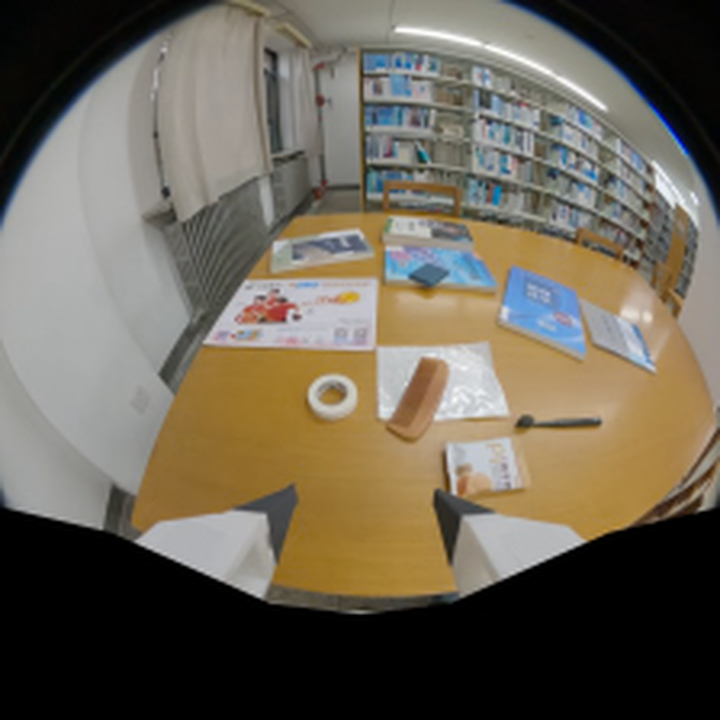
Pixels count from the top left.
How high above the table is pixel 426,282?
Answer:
21 millimeters.
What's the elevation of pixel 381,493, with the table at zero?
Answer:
0 millimeters.
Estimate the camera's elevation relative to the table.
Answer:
318 millimeters.
